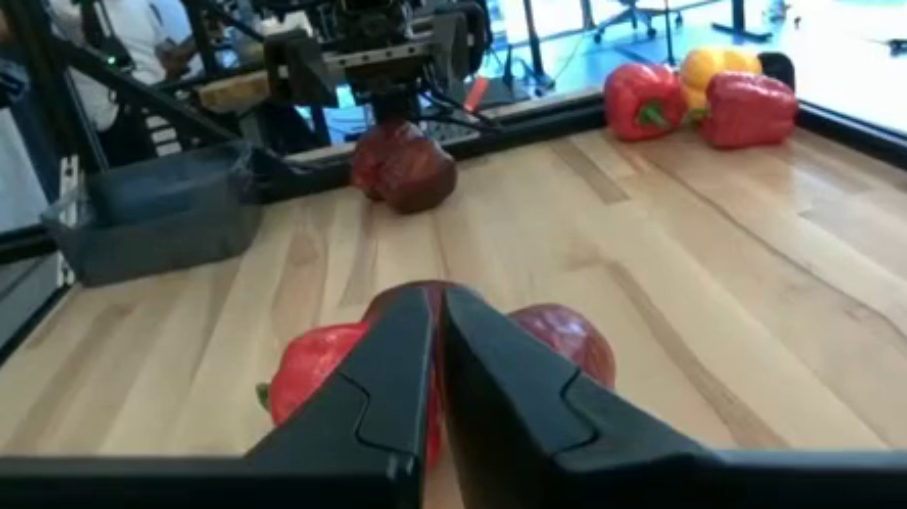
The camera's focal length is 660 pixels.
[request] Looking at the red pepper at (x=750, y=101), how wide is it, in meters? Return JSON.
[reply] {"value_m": 0.074}
